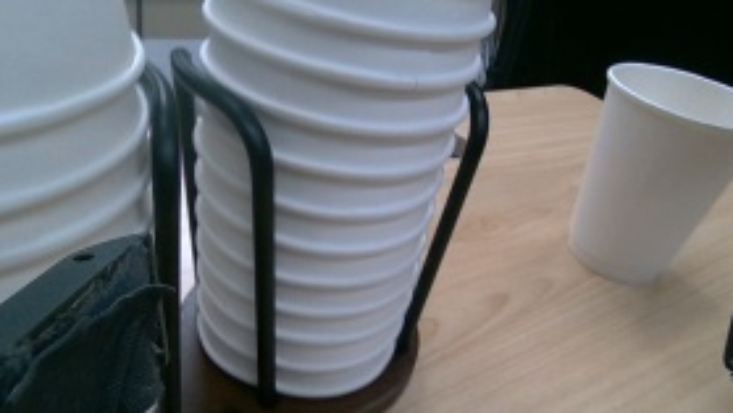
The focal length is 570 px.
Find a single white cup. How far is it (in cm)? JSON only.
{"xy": [663, 172], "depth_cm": 29.5}
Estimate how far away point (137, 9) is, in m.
1.38
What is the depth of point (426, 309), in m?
0.29
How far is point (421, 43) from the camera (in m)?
0.15
